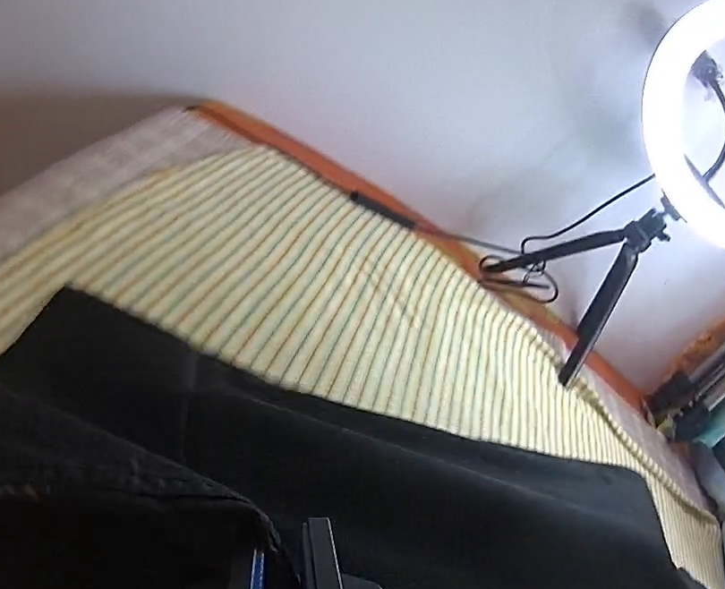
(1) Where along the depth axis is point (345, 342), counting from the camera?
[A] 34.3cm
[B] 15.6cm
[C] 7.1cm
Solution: A
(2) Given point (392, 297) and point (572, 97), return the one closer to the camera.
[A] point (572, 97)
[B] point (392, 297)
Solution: B
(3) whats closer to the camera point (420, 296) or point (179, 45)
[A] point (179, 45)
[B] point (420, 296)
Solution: B
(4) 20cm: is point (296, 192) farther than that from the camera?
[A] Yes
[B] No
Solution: A
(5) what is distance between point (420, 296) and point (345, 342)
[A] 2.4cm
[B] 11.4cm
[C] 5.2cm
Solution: B
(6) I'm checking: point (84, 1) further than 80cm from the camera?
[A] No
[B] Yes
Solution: A
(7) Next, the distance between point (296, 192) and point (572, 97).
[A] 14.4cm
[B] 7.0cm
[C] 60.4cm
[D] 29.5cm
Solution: D
